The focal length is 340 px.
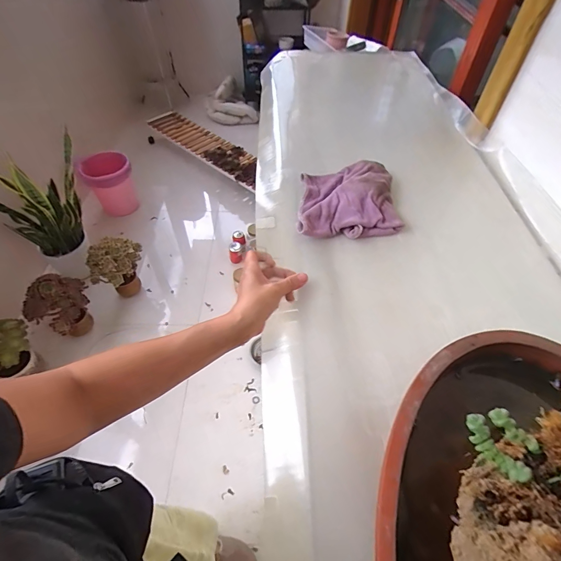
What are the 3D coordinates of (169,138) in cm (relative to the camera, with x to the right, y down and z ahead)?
(-71.3, -91.1, 221.1)

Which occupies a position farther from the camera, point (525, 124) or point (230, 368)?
point (230, 368)

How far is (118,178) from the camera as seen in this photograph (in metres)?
1.742

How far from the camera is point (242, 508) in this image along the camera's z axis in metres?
1.110

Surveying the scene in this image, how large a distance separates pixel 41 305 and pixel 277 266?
43.30 inches

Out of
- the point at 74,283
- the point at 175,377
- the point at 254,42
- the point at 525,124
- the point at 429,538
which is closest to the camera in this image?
the point at 429,538

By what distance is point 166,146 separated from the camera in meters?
2.339

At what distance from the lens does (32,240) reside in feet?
4.545

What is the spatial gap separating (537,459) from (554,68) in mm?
638

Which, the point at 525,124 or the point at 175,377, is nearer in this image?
the point at 175,377

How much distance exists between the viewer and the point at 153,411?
51.27 inches

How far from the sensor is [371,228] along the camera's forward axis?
0.570m

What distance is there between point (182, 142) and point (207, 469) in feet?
6.112

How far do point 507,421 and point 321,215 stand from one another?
0.413 meters

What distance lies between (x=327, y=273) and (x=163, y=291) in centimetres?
131.0

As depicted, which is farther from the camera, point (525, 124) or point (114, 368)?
point (525, 124)

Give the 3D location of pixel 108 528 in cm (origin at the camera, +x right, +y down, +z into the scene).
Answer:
(-19.9, 28.7, 39.9)

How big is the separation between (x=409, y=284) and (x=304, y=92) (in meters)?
0.930

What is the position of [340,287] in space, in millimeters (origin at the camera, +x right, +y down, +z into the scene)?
(91, 10, 521)

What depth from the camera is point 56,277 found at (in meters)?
1.279

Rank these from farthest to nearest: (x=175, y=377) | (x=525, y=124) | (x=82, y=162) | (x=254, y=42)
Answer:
(x=254, y=42) → (x=82, y=162) → (x=525, y=124) → (x=175, y=377)

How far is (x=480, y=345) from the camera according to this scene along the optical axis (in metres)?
0.361

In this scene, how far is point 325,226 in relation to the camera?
22.33 inches
